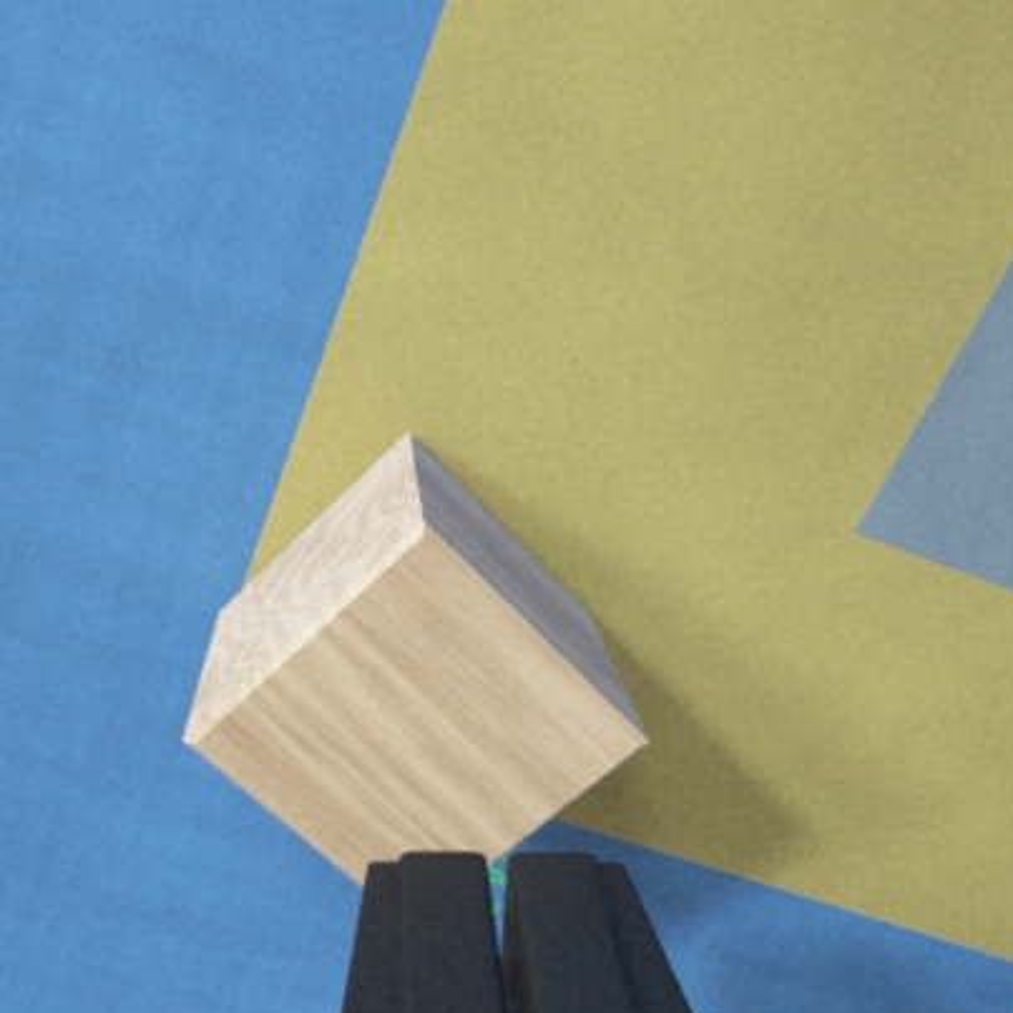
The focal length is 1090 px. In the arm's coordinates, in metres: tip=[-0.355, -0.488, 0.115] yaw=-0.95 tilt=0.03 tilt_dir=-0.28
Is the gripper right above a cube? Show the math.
Cube: pixel (410, 679)
Spot straight below the gripper: (475, 811)
Error right in the picture ≈ -0.008 m
Error up in the picture ≈ 0.015 m
Picture right, in the arm's axes = (cos(yaw), sin(yaw)) = (cos(-0.95), sin(-0.95)) = (0.582, -0.813)
Picture up, in the arm's axes = (-sin(yaw), cos(yaw)) = (0.813, 0.582)
Move = error right * picture right + error up * picture up = -0.008 * (0.582, -0.813) + 0.015 * (0.813, 0.582) = (0.008, 0.015) m
Target = tip + move = (-0.355, -0.488) + (0.008, 0.015) = (-0.347, -0.473) m
Length of the move = sqrt(0.008^2 + 0.015^2) = 0.017 m
Lined up (within 0.02 m)? 0.017 < 0.02, so yes
